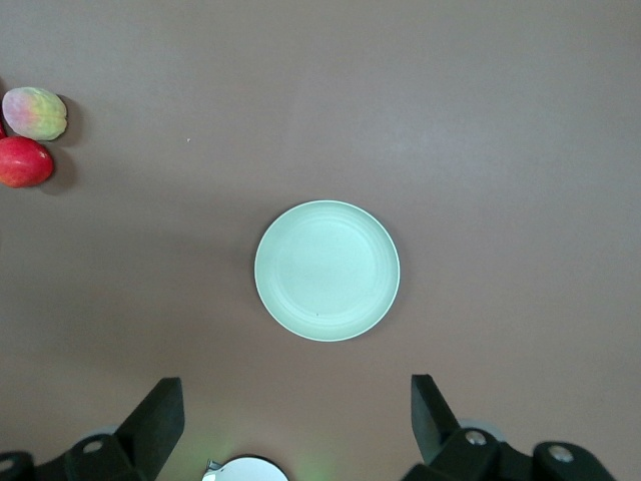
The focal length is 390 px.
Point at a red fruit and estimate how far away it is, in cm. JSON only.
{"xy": [25, 160], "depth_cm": 56.6}
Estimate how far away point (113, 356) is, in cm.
68.5
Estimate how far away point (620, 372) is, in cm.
61.5
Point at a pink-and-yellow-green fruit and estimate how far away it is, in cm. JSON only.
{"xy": [34, 110], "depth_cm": 55.4}
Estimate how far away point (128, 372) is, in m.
0.689
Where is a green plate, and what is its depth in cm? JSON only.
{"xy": [326, 270], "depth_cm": 61.8}
